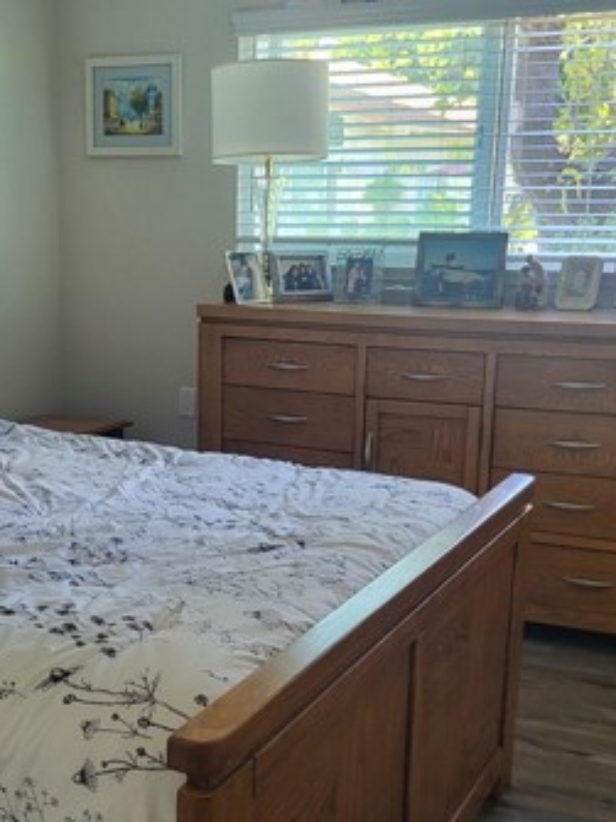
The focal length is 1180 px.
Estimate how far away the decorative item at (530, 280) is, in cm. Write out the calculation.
Edges: (532, 256), (529, 311)
Real span ≈ 17.5 cm
Apparent span = sqrt((532 - 529)^2 + (311 - 256)^2) = 55 px
Distance from the camera = focal length * real span / apparent span = 1180 * 17.5 / 55 = 375.5 cm
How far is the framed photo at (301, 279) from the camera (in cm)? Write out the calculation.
Edges: (271, 277), (331, 277)
Real span ≈ 21.1 cm
Apparent span = 331 - 271 = 60 px
Distance from the camera = focal length * real span / apparent span = 1180 * 21.1 / 60 = 415.0 cm
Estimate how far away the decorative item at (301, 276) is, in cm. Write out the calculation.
Edges: (271, 277), (331, 277)
Real span ≈ 21.1 cm
Apparent span = 331 - 271 = 60 px
Distance from the camera = focal length * real span / apparent span = 1180 * 21.1 / 60 = 415.0 cm
